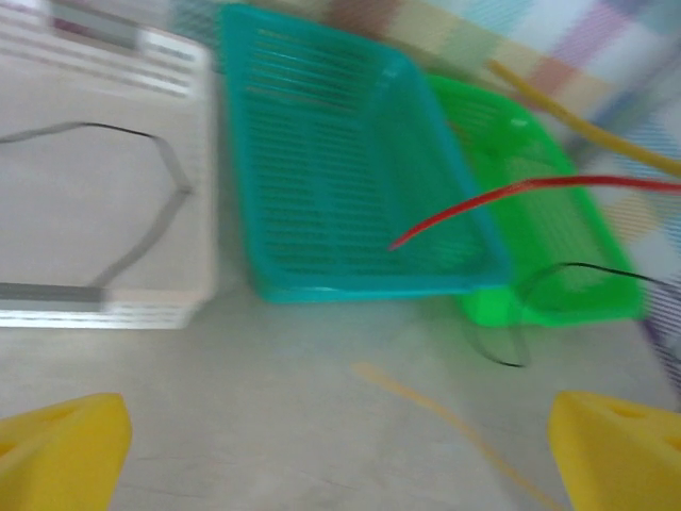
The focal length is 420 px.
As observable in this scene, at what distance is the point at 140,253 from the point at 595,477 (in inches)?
14.31

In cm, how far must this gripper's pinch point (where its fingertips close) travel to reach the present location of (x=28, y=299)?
22.9

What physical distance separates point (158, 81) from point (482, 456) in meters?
0.511

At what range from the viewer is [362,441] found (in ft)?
1.205

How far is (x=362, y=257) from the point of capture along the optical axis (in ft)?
1.549

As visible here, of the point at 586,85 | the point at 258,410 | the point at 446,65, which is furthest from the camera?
the point at 586,85

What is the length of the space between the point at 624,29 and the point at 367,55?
0.410 metres

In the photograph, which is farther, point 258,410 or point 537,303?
point 537,303

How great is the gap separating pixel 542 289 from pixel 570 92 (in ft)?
1.203

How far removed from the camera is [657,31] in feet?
2.079

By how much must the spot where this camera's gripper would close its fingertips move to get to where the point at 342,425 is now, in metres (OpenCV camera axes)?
(0.006, 0.113, 0.274)

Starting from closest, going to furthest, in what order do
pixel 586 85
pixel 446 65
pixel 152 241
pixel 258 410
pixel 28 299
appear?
1. pixel 28 299
2. pixel 258 410
3. pixel 152 241
4. pixel 446 65
5. pixel 586 85

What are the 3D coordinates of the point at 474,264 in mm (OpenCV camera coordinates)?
(141, 8, 423)

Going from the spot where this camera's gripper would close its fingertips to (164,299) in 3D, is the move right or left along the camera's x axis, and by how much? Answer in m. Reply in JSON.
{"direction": "left", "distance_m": 0.112}

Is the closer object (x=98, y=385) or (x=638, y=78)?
(x=98, y=385)

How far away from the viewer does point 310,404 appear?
36.4cm

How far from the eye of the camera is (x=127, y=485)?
280 millimetres

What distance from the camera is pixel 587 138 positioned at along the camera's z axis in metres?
0.806

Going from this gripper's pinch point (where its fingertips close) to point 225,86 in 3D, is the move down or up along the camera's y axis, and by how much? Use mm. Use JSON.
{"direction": "up", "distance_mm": 189}

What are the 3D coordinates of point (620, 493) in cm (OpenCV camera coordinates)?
(5.0, 4.1, 7.2)

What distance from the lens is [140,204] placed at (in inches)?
15.32

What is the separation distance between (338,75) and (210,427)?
1.458ft

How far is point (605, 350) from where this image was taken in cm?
58.9

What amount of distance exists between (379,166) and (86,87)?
0.347 metres

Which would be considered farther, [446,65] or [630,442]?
[446,65]

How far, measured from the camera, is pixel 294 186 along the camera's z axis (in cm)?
48.3

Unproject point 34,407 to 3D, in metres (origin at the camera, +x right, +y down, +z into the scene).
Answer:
(-0.203, 0.102, 0.280)
